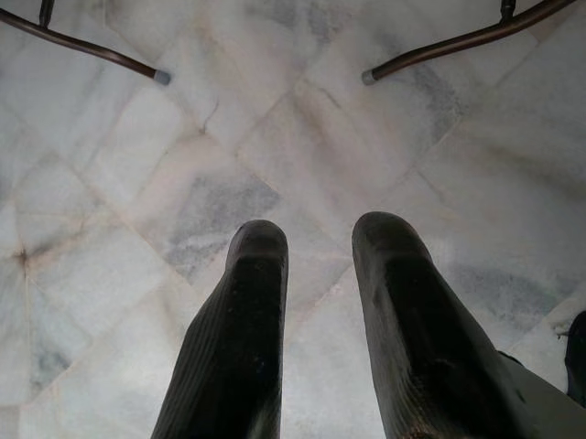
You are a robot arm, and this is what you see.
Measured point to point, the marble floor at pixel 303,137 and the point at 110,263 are 18.5 in apart.
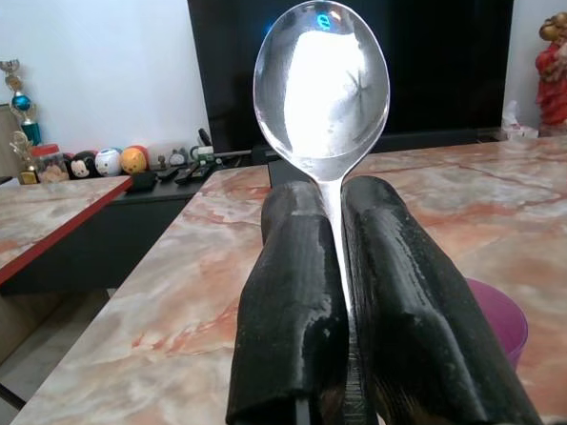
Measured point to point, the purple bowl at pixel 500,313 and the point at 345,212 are 6.3 in apart.
